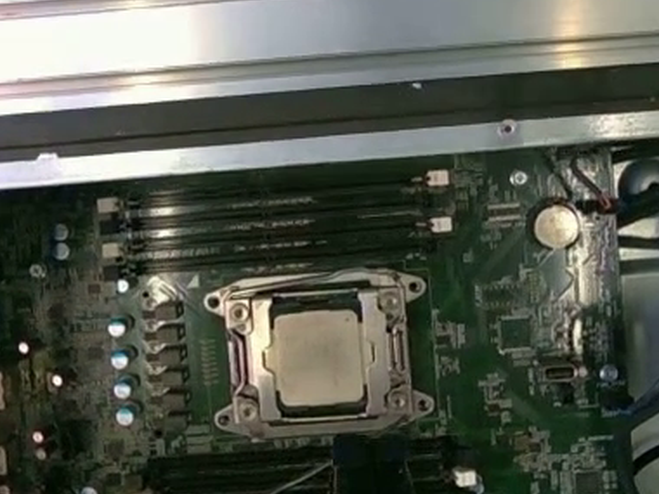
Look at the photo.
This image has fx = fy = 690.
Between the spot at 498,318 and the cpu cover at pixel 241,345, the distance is 12.0 centimeters.
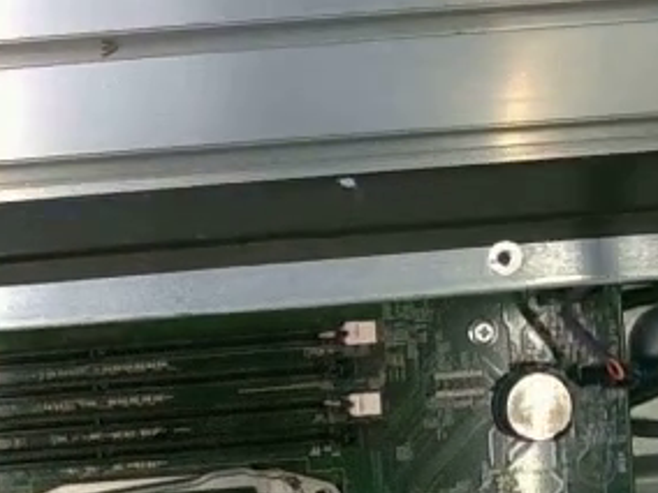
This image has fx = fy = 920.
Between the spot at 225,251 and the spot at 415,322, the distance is 16.2 centimeters.
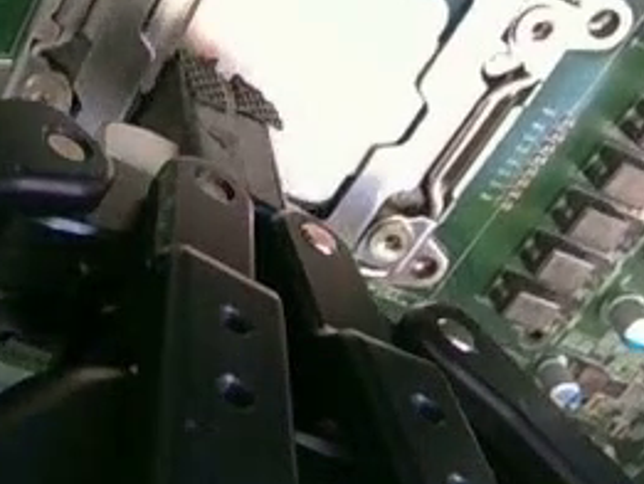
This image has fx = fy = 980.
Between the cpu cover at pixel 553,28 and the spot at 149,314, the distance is 10.3 centimeters.
